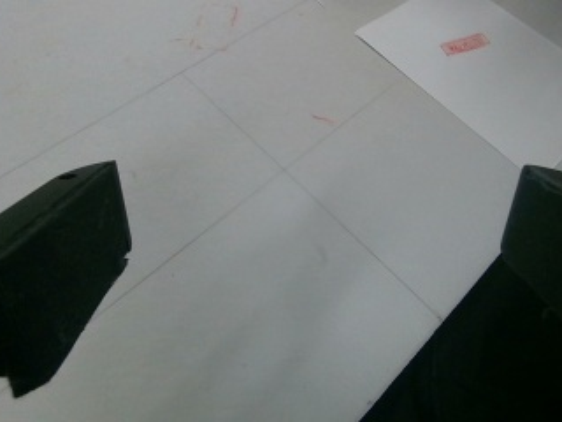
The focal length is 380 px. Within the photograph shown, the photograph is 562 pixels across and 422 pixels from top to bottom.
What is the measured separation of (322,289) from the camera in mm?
178

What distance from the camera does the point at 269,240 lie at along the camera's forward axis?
18.8 centimetres

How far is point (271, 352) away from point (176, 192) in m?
0.092

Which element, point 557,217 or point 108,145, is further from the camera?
point 108,145

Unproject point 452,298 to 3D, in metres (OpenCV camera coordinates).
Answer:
(0.082, 0.041, 0.179)

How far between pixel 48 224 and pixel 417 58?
24.5 centimetres

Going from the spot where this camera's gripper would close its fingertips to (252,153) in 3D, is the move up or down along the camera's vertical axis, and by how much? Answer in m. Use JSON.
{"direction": "up", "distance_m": 0.027}

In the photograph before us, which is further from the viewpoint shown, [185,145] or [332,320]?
[185,145]

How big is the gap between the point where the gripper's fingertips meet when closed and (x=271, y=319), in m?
0.084

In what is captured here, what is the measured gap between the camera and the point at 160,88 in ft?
0.741

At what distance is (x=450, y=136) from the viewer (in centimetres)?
22.1

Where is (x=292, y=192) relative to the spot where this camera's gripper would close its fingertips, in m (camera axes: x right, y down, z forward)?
(-0.001, -0.005, 0.092)

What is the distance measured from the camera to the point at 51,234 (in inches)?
2.57

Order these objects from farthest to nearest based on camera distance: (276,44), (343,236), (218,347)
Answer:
1. (276,44)
2. (343,236)
3. (218,347)

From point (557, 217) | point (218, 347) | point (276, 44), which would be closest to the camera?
point (557, 217)

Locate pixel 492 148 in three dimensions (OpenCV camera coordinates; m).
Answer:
(0.124, -0.036, 0.219)

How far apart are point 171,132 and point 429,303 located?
161 mm

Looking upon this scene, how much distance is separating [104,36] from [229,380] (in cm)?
21.9

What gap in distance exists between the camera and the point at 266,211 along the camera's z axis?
0.637 ft

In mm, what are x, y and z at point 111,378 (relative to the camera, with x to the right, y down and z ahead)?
(-70, 69, 158)

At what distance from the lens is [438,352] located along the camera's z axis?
0.172 meters

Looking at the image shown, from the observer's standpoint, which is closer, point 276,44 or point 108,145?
point 108,145

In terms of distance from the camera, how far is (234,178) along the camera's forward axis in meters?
0.202

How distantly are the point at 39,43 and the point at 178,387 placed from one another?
0.221 meters

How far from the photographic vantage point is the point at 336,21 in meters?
0.258

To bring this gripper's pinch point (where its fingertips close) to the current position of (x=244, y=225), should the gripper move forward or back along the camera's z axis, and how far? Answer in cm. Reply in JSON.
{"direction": "forward", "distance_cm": 8.3}

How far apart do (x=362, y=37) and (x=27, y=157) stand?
8.39 inches
